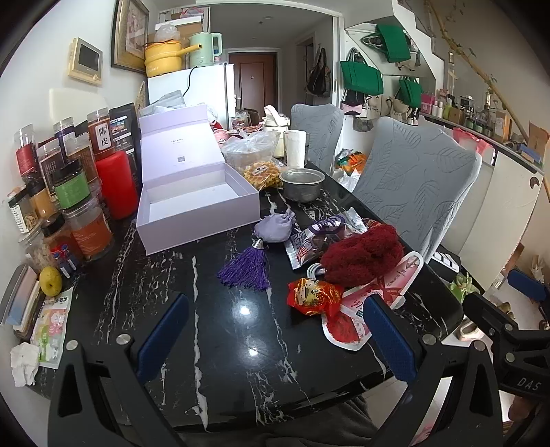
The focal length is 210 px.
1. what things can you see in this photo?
there's a black marble table with an open box, spice jars, a metal bowl, a purple tassel, a fuzzy dark red item and some packets, plus covered chairs, a yellow pot and green bags behind it.
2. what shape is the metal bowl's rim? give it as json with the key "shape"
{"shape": "round"}
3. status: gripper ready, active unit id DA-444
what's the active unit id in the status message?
the active unit id is DA-444.
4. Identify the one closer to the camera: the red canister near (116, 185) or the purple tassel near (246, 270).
the purple tassel
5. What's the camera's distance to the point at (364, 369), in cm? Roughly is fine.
17 centimeters
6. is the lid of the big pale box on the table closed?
no, the lid is standing open.
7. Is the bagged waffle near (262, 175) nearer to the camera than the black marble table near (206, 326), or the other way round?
the black marble table
